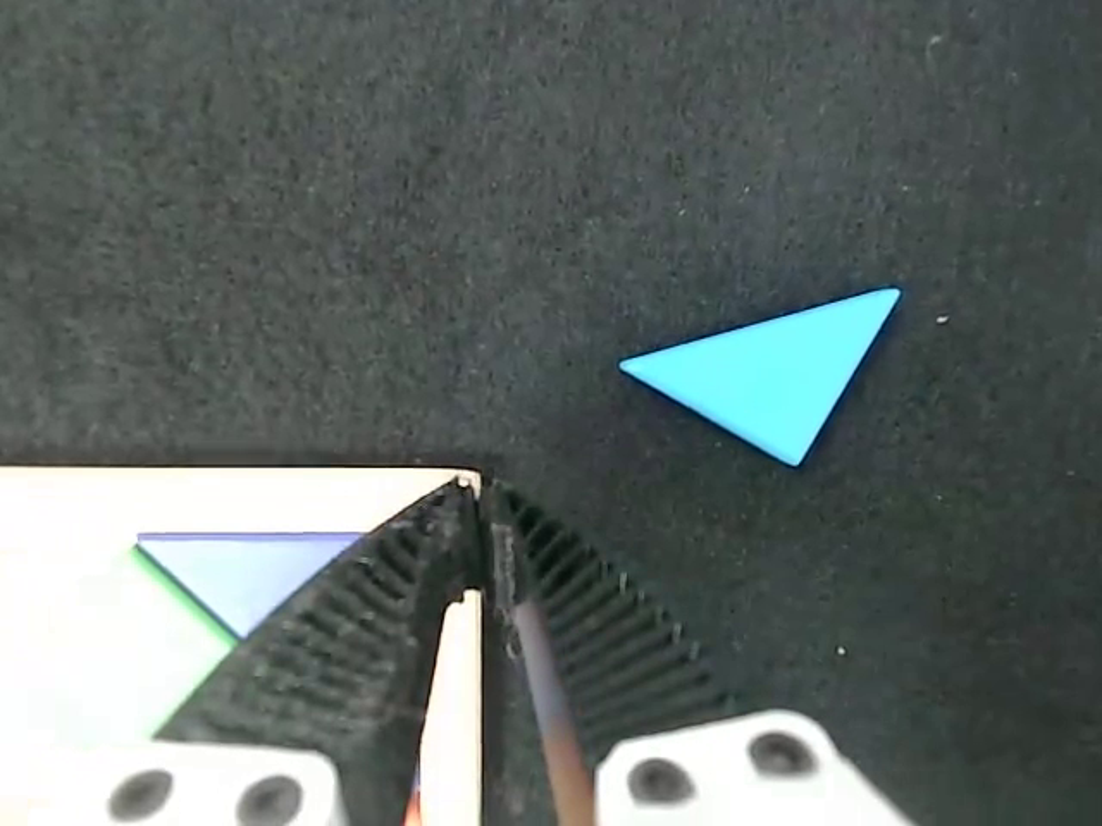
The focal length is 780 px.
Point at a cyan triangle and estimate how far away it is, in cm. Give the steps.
Location: (775, 369)
Edge pixels: (757, 322), (797, 464)
Span in the image = sqrt((797 - 757)^2 + (464 - 322)^2) = 148 px
Physical span: about 2.6 cm
Depth = focal length * physical span / span in the image = 780 * 2.6 / 148 = 13.7 cm
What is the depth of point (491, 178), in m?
0.136
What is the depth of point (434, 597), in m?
0.106
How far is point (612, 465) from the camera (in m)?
0.143
